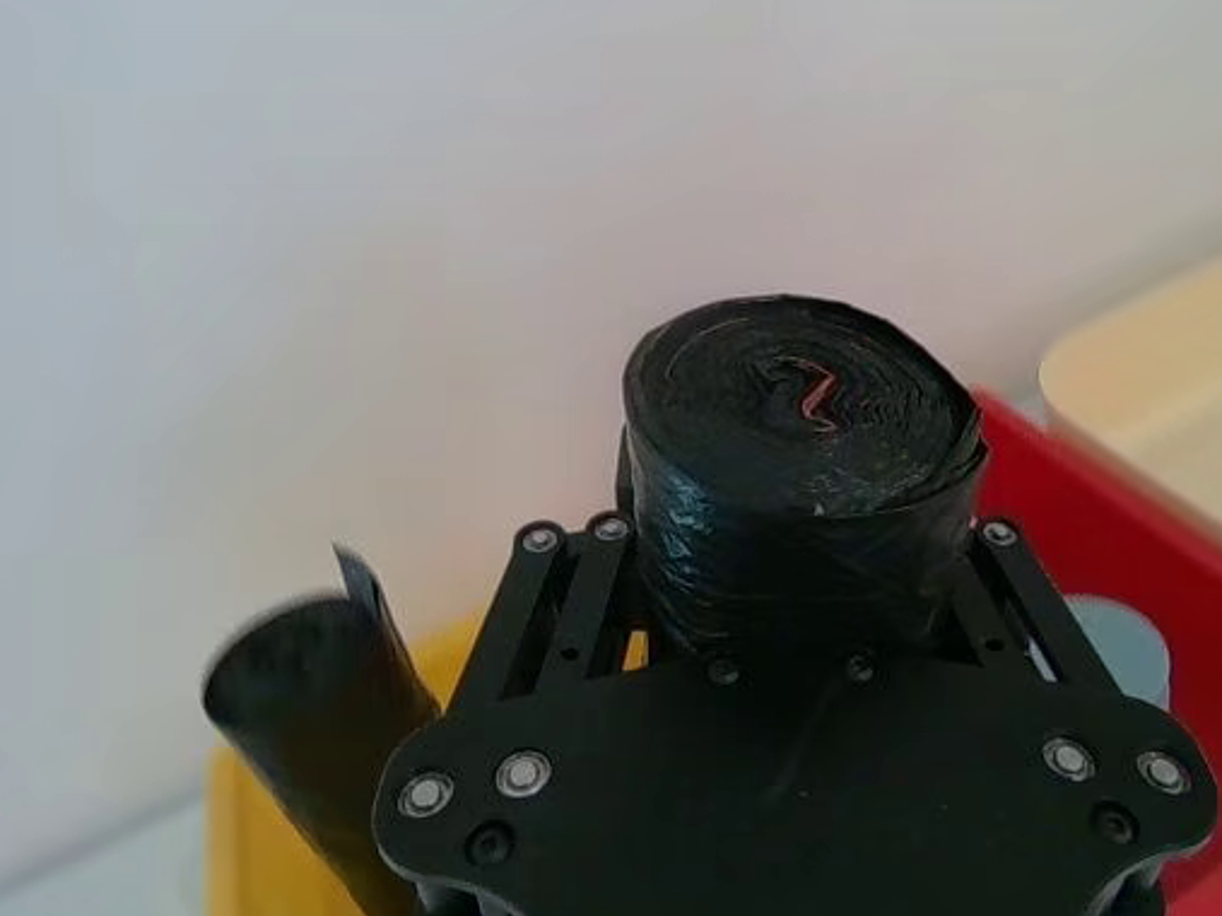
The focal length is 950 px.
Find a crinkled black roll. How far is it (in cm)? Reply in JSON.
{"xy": [806, 447], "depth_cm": 12.5}
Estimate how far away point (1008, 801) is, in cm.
10.3
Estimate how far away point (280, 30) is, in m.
0.31
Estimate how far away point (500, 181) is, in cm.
36.8
